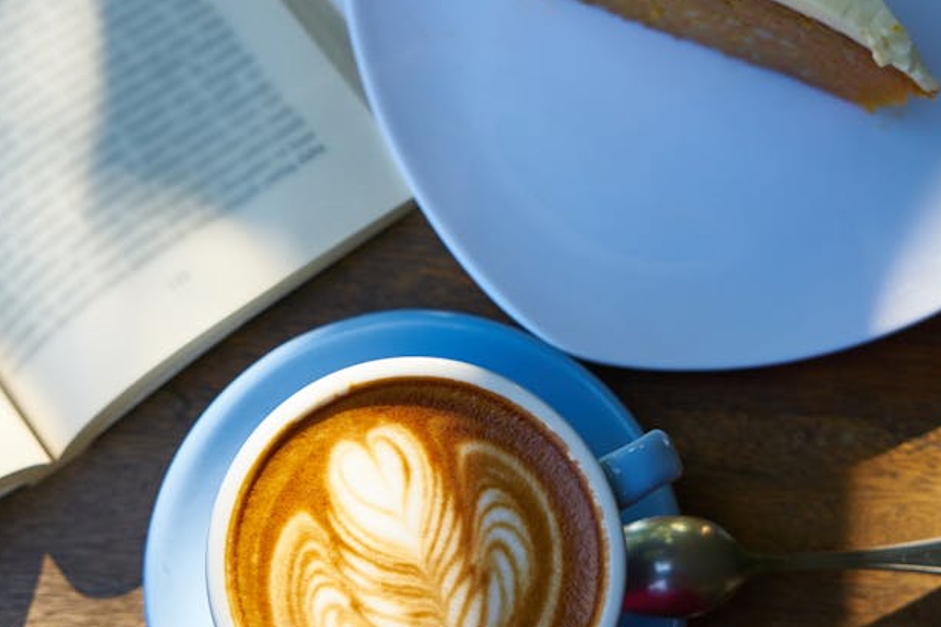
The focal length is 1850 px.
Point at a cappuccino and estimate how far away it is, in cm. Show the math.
Position in the image: (415, 566)
Edges: (225, 581), (611, 552)
Apparent size = sqrt((611 - 225)^2 + (581 - 552)^2) = 387 px
True size: about 9.9 cm
Depth = focal length * true size / apparent size = 1850 * 9.9 / 387 = 47.3 cm
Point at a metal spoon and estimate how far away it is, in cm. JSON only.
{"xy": [721, 563], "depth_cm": 49.1}
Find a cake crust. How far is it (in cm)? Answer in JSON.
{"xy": [689, 3], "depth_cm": 53.7}
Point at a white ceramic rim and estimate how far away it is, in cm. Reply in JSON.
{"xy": [328, 396], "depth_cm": 47.4}
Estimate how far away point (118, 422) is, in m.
0.537
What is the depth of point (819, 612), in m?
0.518
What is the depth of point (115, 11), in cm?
55.1
